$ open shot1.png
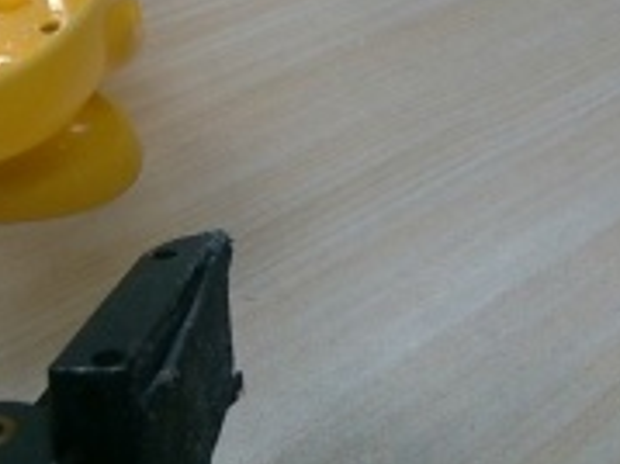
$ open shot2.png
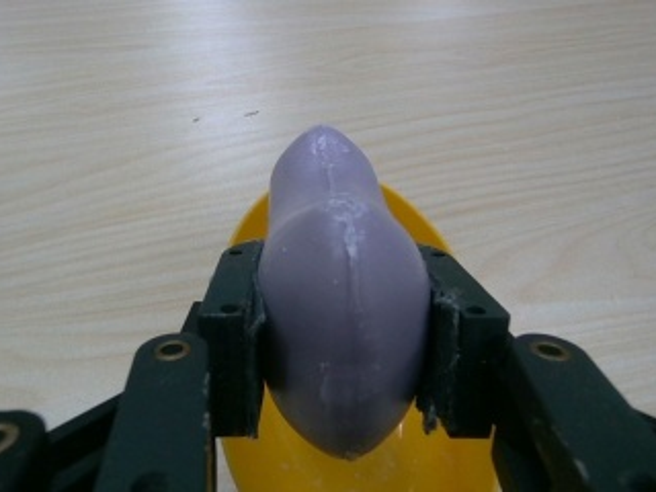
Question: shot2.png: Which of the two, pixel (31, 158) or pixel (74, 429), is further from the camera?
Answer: pixel (31, 158)

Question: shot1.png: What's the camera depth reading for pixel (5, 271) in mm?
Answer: 156 mm

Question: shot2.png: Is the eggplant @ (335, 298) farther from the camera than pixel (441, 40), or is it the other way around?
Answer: pixel (441, 40)

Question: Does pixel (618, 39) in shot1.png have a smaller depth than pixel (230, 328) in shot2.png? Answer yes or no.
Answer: no

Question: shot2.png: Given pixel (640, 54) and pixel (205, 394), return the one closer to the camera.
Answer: pixel (205, 394)

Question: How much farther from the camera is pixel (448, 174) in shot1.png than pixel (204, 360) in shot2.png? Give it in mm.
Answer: 108 mm

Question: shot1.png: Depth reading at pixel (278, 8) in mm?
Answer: 209 mm

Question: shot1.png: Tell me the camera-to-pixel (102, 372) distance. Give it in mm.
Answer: 67 mm

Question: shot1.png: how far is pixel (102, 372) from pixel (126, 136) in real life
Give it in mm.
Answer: 104 mm

